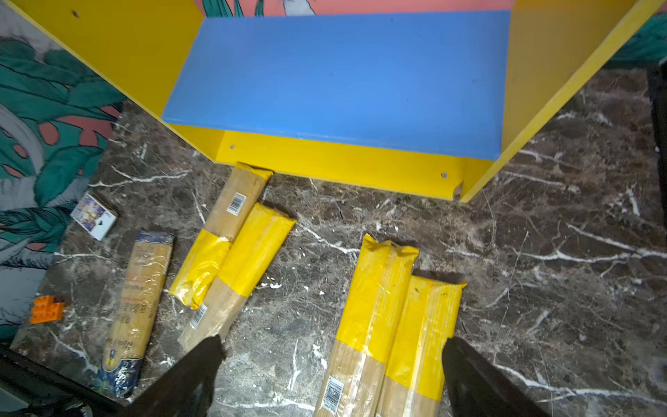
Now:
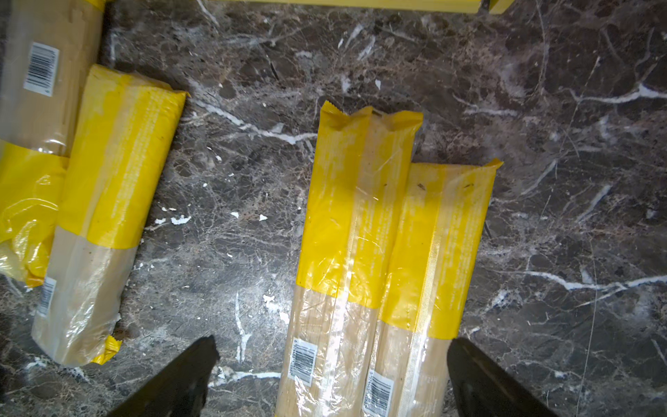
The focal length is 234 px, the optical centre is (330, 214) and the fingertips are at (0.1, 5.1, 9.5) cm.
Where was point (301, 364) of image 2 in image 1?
[331, 396]
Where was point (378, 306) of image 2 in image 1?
[386, 363]
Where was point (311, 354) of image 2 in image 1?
[338, 390]
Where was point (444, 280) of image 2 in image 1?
[428, 353]
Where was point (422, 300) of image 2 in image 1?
[414, 364]
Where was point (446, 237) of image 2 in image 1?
[431, 324]
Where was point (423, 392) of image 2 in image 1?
out of view
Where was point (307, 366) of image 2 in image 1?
[335, 399]
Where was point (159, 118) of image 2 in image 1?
[281, 231]
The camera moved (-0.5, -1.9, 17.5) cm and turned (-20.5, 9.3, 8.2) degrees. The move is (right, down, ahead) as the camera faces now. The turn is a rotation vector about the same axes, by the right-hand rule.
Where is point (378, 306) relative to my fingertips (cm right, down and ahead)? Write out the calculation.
In image 1: (386, 363)
Lens distortion: small, but non-square pixels can throw off triangulation
Estimated depth ≈ 21.0 cm
Right of the camera ≈ 4.4 cm
Down from the camera ≈ 7.7 cm
From the fingertips = (right, down, depth) − fingertips = (4.4, 7.7, 21.0) − (0.1, 5.1, 9.5) = (4.3, 2.6, 11.5) cm
Between the fingers? no
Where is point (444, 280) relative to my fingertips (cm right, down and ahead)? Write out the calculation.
In image 1: (428, 353)
Lens distortion: small
Without the rotation = (428, 353) rotated by (20.5, -9.3, -8.2) degrees = (387, 242)
Shift in x = 387 − 444 = -57 px
Pixels from centre = 387 − 330 = 57 px
Depth = (focal length × move right − pixels from centre × move ahead) / shift = (234 × (-0.5) − 57 × 17.5) / (-57) = (-117 − 997.5) / (-57) = -1114.5 / (-57) = 19.6 cm
Right of the camera ≈ 9.6 cm
Down from the camera ≈ 5.2 cm
From the fingertips = (right, down, depth) − fingertips = (9.6, 5.2, 19.6) − (0.1, 5.1, 9.5) = (9.5, 0.1, 10.1) cm
Between the fingers? no
